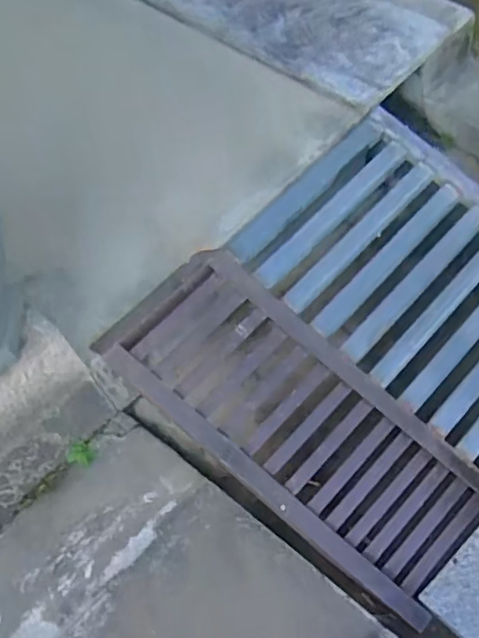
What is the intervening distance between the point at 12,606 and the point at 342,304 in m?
1.147

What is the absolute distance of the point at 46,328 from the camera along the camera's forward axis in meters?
1.361

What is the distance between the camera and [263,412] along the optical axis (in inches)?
58.89

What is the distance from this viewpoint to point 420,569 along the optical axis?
1.259 metres

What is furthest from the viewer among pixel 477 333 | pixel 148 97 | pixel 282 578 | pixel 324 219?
pixel 148 97

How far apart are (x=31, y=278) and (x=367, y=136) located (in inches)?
40.07

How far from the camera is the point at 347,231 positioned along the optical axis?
5.881 feet

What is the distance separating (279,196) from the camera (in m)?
1.764

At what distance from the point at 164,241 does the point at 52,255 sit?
301 millimetres

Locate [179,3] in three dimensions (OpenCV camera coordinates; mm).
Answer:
(-169, -983, 2274)

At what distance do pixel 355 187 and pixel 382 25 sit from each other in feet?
1.998

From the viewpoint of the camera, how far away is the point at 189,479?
1505 millimetres

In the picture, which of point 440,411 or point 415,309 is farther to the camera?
point 415,309

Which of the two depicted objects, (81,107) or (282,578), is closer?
(282,578)

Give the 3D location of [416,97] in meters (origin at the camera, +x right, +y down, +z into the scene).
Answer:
(0.580, -0.679, 2.041)

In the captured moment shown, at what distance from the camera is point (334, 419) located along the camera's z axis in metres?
1.483

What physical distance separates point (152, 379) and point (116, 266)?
347mm

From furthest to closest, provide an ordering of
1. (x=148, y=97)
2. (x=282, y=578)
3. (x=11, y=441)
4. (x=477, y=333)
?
(x=148, y=97) → (x=477, y=333) → (x=11, y=441) → (x=282, y=578)

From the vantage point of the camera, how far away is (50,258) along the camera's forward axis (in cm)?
173.3

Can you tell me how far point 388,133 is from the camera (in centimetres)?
183.4

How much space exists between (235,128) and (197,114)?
122 millimetres

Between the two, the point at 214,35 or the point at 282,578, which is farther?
the point at 214,35

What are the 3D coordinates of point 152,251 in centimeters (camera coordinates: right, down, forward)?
(-22.1, -15.5, 169.2)
